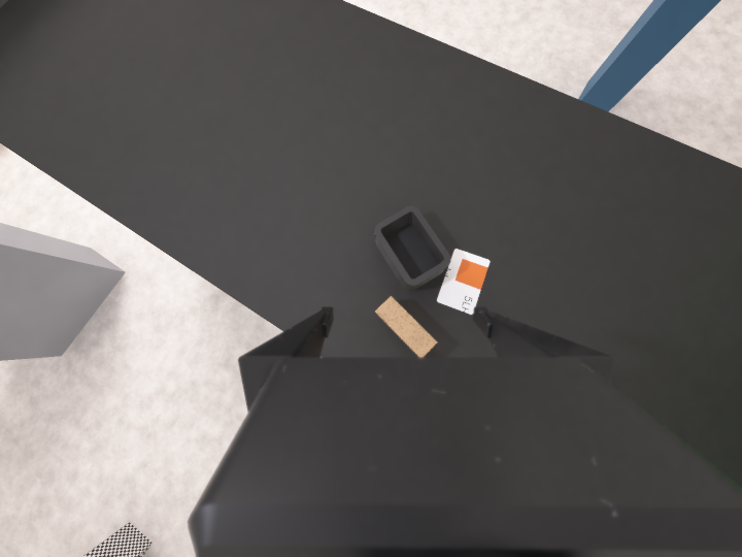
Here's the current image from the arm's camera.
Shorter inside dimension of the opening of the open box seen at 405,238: 5.2 cm
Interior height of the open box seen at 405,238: 4.2 cm
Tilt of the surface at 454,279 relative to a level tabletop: 0°
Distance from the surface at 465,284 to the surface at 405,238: 11.0 cm
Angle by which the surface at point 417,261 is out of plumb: 90°
